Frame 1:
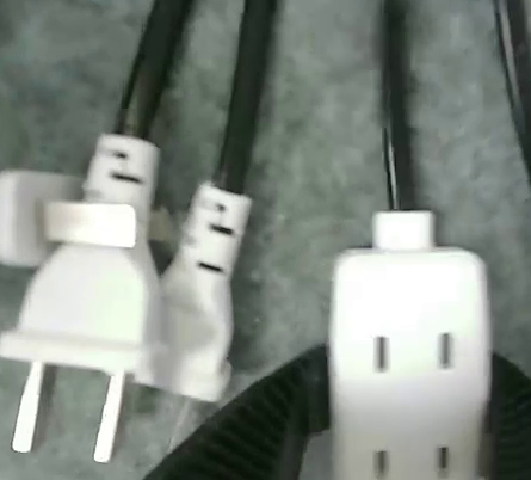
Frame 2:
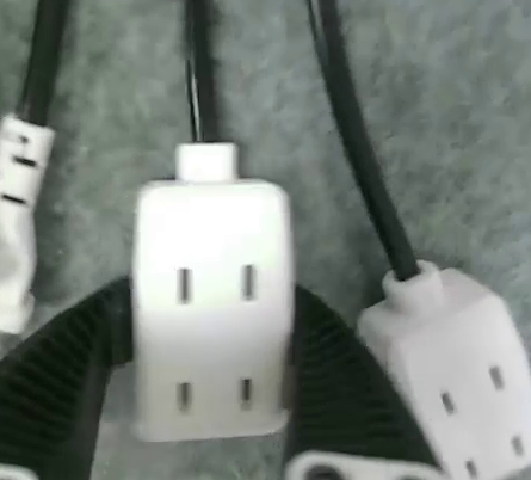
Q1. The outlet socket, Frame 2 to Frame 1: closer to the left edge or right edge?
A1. Right edge.

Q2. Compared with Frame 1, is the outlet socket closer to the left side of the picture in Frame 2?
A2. Yes.

